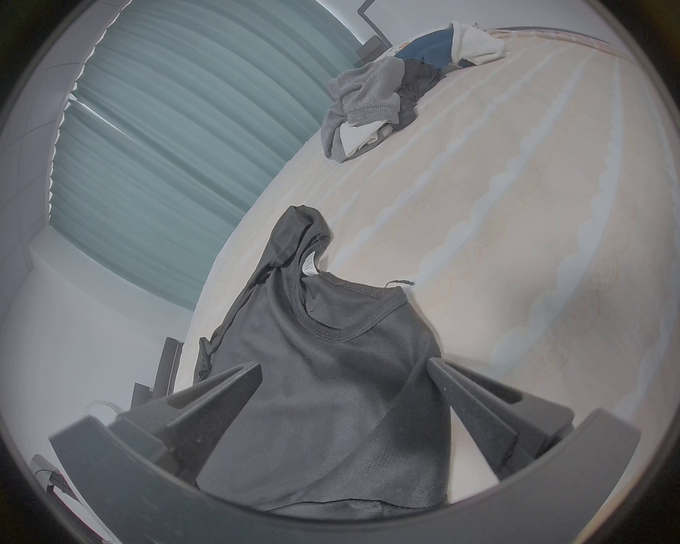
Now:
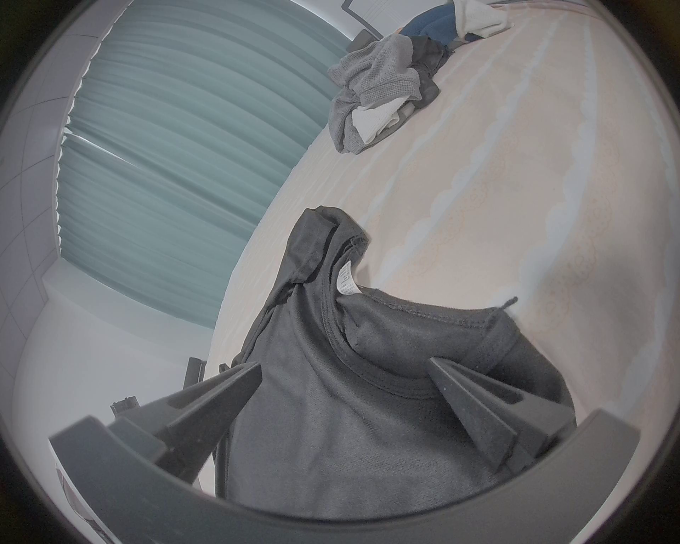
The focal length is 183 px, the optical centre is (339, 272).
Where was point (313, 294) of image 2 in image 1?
[286, 276]
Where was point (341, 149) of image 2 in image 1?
[329, 155]
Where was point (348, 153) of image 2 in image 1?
[333, 161]
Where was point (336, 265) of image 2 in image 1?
[304, 253]
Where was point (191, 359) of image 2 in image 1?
[168, 339]
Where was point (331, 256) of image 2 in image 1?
[302, 247]
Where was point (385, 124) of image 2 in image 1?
[365, 141]
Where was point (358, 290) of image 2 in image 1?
[316, 272]
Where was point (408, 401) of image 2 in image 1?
[336, 346]
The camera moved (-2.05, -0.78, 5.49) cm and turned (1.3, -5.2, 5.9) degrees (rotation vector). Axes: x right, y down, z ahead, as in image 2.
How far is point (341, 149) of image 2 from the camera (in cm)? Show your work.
In image 1: (329, 155)
Lens distortion: too large to triangulate
Depth by eye ≈ 33.6 cm
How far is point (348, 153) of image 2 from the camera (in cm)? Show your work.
In image 1: (333, 161)
Lens distortion: too large to triangulate
Depth by eye ≈ 31.9 cm
